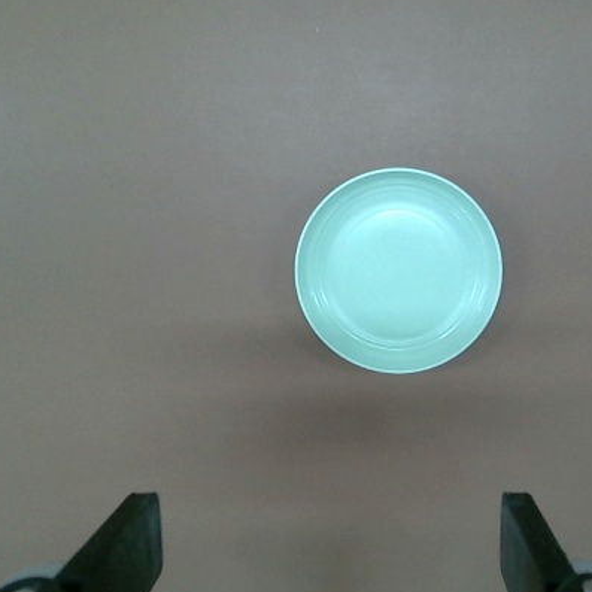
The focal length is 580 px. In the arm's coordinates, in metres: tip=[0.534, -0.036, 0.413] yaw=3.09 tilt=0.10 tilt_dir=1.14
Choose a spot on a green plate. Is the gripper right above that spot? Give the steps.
Green plate: pixel (398, 264)
Going straight down, the gripper lands at: (373, 275)
Offset right in the image ≈ 0.026 m
Offset up in the image ≈ 0.010 m
Image right, in the arm's axes = (cos(yaw), sin(yaw)) = (cos(3.09), sin(3.09)) = (-0.999, 0.052)
Image up, in the arm's axes = (-sin(yaw), cos(yaw)) = (-0.052, -0.999)
Move = offset right × image right + offset up × image up = 0.026 × (-0.999, 0.052) + 0.010 × (-0.052, -0.999) = (-0.026, -0.009) m
Goal = tip + move = (0.534, -0.036) + (-0.026, -0.009) = (0.508, -0.045) m
Length of the move = √((-0.026)² + (-0.009)²) = 0.028 m
Lined up (within 0.02 m)? 0.028 ≥ 0.02, so no
